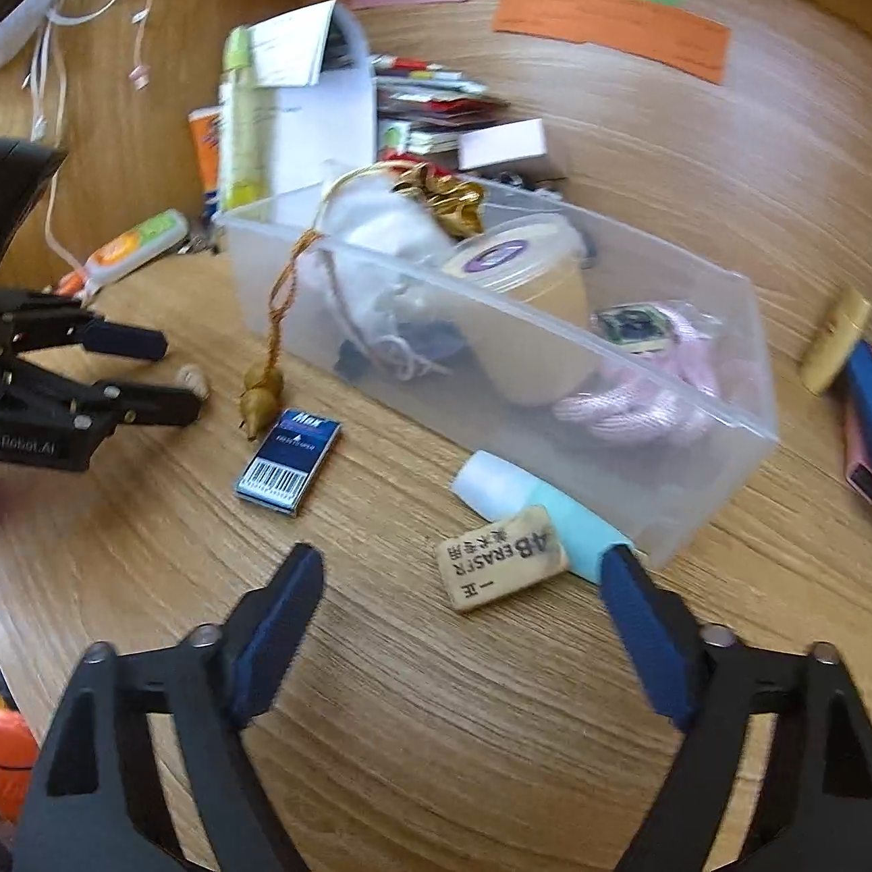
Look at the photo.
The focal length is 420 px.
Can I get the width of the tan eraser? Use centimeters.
2.4 centimetres
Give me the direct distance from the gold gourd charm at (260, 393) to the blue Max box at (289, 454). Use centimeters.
3.4 centimetres
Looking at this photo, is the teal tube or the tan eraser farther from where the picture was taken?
the teal tube
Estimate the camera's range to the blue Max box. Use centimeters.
15.6 centimetres
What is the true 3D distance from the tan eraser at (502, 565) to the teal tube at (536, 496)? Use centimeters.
3.2 centimetres
